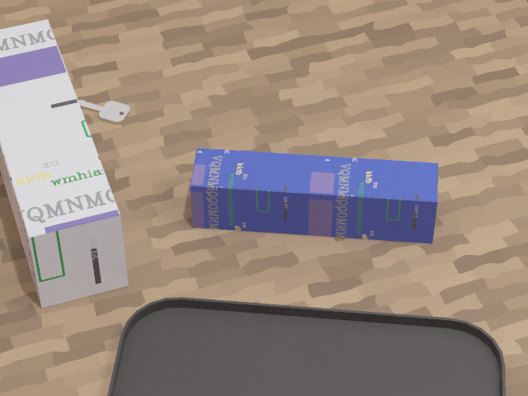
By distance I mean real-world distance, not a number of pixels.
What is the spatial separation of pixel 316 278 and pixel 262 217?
61 millimetres

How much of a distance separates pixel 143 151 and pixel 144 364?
0.21 metres

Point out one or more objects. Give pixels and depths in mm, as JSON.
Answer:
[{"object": "box", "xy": [314, 195], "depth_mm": 1007}]

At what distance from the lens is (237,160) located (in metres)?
1.03

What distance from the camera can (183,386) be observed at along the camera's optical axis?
0.94 meters

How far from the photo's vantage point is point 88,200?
962 mm

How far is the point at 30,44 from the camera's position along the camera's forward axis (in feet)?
3.53

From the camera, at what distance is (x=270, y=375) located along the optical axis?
0.95 meters

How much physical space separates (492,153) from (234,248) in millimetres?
223

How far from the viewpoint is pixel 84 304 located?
39.18 inches

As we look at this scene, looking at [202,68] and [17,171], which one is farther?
[202,68]

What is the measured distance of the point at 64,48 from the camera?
1.19 m

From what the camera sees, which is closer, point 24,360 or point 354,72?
point 24,360

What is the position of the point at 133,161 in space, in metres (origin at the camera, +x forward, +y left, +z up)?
(1.094, 0.101, 0.028)

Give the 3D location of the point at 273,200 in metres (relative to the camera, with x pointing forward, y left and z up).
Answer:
(1.016, -0.007, -0.002)

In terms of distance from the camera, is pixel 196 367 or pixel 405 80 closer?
pixel 196 367

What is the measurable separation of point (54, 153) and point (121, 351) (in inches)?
5.89

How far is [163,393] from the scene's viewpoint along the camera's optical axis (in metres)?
0.94
